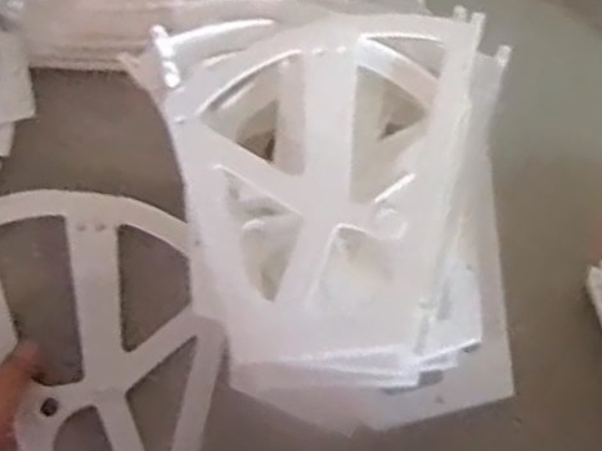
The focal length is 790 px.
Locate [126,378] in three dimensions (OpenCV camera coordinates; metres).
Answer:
(-0.130, 0.115, 0.590)

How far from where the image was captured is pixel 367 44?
53.9 centimetres

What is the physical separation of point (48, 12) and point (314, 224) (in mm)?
328

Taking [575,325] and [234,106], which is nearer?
[234,106]

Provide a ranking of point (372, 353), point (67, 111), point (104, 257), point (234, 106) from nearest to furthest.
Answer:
point (372, 353), point (234, 106), point (104, 257), point (67, 111)

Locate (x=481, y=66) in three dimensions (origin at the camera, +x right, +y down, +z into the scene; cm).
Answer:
(12.8, -11.3, 55.4)

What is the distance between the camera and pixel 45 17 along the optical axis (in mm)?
656

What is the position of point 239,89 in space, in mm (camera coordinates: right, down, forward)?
(-42, -95, 549)

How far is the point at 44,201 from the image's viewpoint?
2.051 feet

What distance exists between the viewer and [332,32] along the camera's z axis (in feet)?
1.826

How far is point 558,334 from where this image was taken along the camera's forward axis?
67.6 centimetres

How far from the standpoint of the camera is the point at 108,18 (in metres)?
0.650

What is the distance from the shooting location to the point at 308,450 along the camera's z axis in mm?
690

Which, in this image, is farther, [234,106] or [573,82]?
[573,82]

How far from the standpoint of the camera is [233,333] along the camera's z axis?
453mm

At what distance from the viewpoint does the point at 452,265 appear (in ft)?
1.634

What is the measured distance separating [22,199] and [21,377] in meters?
0.144

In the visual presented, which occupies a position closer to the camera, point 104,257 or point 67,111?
point 104,257

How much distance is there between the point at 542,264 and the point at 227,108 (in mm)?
329

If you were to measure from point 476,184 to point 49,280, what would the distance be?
32.9cm

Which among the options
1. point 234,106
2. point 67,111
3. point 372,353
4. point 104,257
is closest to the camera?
point 372,353

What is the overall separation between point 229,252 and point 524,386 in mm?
340

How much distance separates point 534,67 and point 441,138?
267 mm
